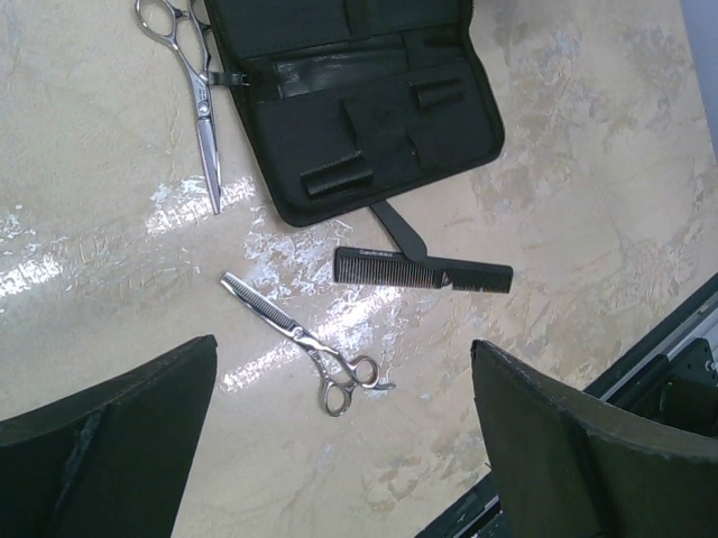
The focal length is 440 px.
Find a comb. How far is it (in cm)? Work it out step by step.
Position in the image: (357, 266)
Edges: (422, 287), (424, 259)
Size in the image = √((424 − 422)² + (287 − 259)²) = 28 px
Real size ≈ 2.4 cm
Depth = focal length × real size / size in the image = 440 × 2.4 / 28 = 37.7 cm
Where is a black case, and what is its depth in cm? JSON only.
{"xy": [365, 101], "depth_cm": 33.9}
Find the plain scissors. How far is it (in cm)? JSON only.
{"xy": [198, 79], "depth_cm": 29.7}
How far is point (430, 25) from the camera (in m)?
0.364
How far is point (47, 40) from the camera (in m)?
0.262
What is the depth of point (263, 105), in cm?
30.6
